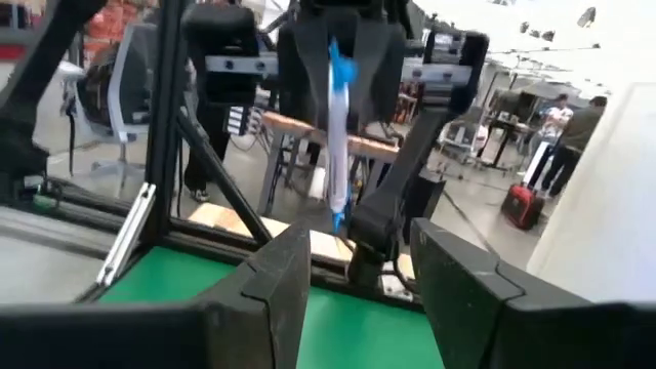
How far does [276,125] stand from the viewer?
1.82 meters

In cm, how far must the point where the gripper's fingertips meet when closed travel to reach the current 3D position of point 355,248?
47.6

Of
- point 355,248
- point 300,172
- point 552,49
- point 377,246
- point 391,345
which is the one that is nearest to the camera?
point 391,345

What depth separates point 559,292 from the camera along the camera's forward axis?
0.06m

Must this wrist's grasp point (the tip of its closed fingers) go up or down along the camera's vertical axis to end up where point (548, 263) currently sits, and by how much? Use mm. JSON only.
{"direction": "down", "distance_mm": 76}

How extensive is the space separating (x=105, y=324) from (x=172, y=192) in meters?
0.55

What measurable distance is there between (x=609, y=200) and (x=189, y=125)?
52.6cm

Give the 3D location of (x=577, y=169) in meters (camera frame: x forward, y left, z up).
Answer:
(0.383, -0.293, 0.014)

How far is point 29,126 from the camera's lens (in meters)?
0.53

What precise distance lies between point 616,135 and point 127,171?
2.52 meters

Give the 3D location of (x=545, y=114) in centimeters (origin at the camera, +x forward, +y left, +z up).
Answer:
(424.3, -282.9, 87.2)

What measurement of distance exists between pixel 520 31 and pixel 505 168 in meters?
1.79

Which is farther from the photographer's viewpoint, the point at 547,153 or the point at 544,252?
the point at 547,153

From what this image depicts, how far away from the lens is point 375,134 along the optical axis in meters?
2.04

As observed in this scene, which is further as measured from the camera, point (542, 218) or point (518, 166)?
point (518, 166)

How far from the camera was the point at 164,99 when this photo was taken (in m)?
0.47

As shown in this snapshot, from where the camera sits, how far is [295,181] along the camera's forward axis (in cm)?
295.5

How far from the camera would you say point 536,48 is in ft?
13.89

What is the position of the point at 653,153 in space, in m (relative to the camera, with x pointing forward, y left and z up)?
(0.310, -0.308, 0.027)

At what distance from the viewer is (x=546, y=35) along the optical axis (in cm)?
415.0

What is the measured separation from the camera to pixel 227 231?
0.61m

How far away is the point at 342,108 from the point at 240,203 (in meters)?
0.40

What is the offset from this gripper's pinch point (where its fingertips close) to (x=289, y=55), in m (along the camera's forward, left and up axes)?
(0.087, 0.032, 0.093)

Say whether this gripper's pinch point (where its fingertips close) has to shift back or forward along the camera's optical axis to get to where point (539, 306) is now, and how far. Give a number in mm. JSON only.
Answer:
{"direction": "back", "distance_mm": 54}

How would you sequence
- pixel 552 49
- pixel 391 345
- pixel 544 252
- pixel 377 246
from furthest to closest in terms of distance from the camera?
pixel 552 49 → pixel 377 246 → pixel 391 345 → pixel 544 252

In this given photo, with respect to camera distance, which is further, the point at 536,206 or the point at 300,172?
the point at 536,206

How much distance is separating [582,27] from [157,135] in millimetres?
5147
